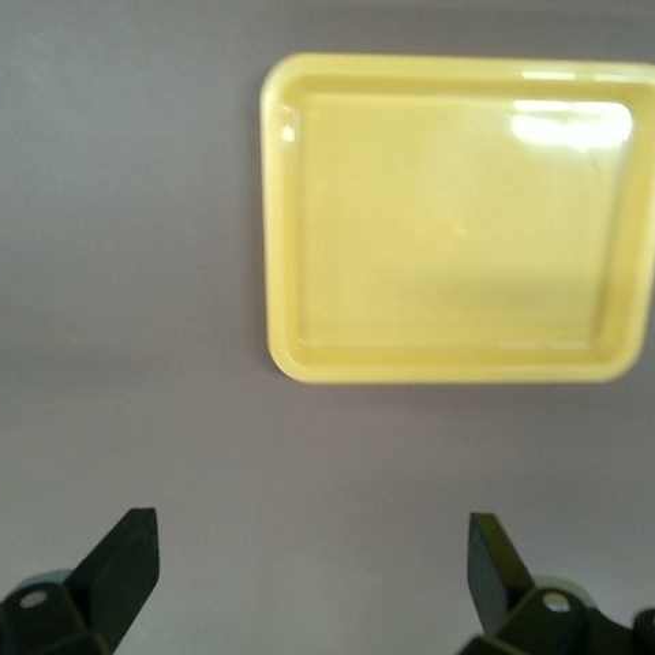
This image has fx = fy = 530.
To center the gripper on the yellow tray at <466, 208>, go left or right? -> right
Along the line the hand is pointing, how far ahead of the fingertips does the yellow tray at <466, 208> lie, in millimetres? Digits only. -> 312
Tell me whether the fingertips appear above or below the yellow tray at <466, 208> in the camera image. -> below
